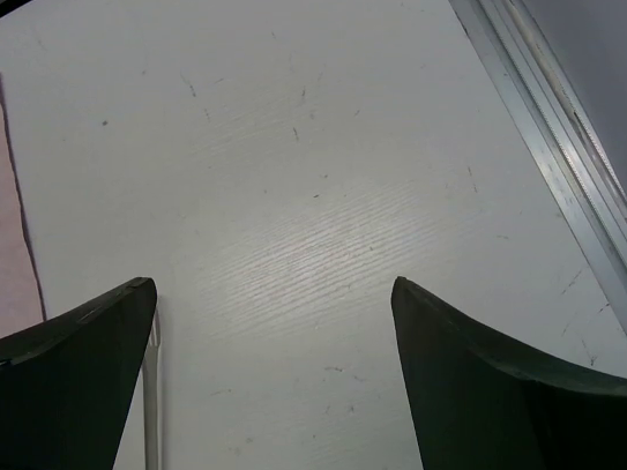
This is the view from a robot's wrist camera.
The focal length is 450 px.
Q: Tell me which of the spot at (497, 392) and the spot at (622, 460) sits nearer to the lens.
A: The spot at (622, 460).
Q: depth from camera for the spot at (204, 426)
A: ~16.5 inches.
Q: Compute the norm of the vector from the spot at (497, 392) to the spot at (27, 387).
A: ~3.2 inches.
